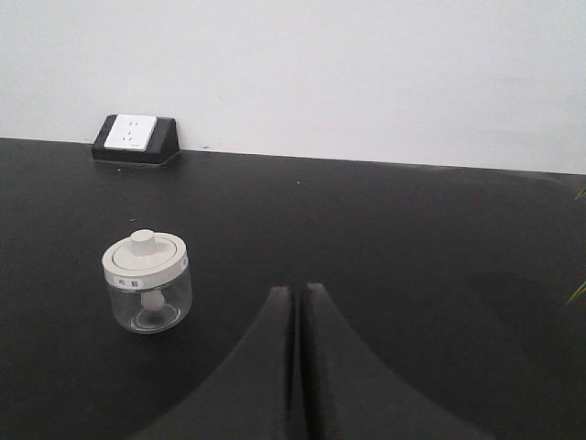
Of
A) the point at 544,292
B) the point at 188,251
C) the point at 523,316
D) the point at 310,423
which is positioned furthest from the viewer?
the point at 188,251

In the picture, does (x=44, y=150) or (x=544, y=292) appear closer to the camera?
(x=544, y=292)

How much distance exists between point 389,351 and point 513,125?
55.9 centimetres

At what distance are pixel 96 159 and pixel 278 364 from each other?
926 mm

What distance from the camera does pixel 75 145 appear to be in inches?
39.08

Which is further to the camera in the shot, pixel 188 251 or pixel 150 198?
pixel 150 198

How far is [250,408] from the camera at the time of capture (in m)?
0.068

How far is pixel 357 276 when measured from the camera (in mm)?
559

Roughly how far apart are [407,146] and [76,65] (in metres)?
0.681

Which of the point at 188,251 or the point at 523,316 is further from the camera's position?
the point at 188,251

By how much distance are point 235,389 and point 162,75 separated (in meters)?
0.907

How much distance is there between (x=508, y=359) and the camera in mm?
441

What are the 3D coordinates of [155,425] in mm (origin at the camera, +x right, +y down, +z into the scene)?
(-22, 35, 73)

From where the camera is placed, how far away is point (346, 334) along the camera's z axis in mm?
92

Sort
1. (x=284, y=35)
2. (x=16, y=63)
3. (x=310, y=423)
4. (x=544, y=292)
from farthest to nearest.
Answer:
(x=16, y=63) → (x=284, y=35) → (x=544, y=292) → (x=310, y=423)

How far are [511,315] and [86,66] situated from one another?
874 mm

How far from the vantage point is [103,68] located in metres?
0.914

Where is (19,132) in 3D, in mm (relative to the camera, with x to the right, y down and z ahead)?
(-616, -165, 1030)

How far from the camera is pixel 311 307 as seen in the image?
0.104 m

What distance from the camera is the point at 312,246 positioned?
621 millimetres

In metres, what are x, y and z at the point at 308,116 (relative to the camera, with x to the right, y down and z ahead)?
(0.029, -0.173, 0.881)

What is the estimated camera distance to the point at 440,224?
676mm

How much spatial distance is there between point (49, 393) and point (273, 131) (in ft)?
2.030
